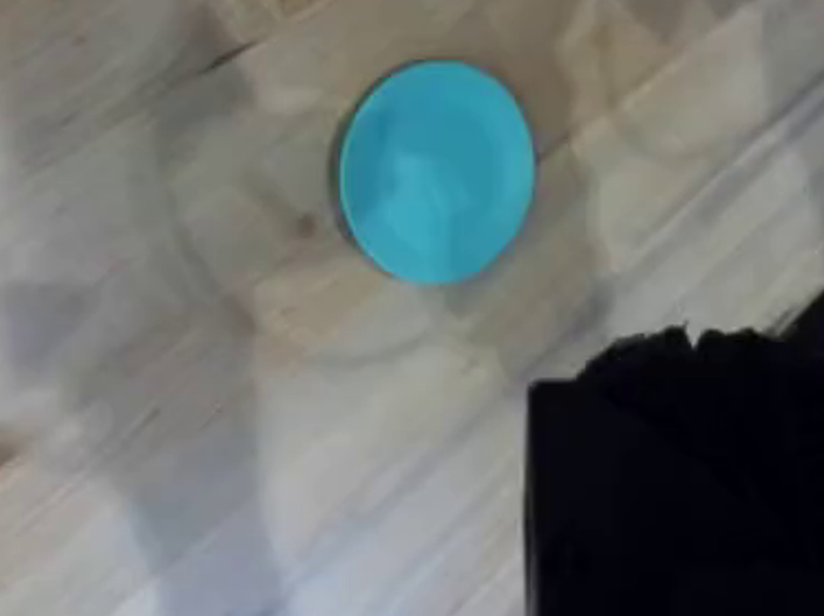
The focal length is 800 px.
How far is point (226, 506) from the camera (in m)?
0.404
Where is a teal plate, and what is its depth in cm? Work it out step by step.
Location: (438, 144)
Edges: (436, 62), (436, 283)
Apparent span = 283 − 62 = 221 px
Actual span ≈ 11.4 cm
Distance = focal length × actual span ÷ apparent span = 800 × 11.4 ÷ 221 = 41.3 cm
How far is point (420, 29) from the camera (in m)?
0.404
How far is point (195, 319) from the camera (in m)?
0.375
